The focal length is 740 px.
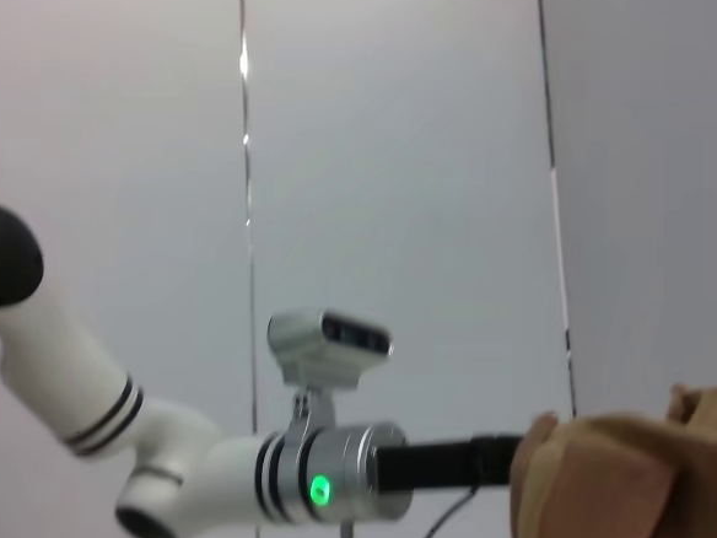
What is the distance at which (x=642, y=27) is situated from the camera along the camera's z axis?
81.8 cm

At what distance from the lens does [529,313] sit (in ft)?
3.072

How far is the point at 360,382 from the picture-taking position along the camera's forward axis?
2.854 feet

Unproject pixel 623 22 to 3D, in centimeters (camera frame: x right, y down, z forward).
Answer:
(29.9, -27.8, 84.9)

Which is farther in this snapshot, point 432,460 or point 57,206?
point 57,206

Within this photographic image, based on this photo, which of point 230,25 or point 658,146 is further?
point 230,25

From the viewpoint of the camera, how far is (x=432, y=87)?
0.947 m

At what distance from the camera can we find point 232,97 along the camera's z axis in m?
0.880

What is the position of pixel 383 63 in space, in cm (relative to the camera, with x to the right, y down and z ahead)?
(3.1, -25.7, 93.5)

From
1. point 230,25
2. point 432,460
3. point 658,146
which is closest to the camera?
point 432,460

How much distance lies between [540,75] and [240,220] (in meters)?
0.445

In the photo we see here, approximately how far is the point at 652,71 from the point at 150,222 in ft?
1.873

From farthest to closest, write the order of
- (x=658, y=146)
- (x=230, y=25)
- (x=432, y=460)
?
(x=230, y=25) > (x=658, y=146) > (x=432, y=460)

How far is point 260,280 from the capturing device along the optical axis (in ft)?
2.813

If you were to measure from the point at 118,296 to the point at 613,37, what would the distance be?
631 mm

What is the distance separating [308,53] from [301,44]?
0.013 metres

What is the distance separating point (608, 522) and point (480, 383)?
636 mm

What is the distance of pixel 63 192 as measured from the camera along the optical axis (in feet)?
2.680

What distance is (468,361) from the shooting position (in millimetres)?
907

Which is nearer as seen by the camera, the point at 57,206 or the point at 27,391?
the point at 27,391

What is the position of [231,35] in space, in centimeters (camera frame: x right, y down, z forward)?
(-15.0, -27.7, 89.0)

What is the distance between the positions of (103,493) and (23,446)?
93 mm

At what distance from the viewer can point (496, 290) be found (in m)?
0.930
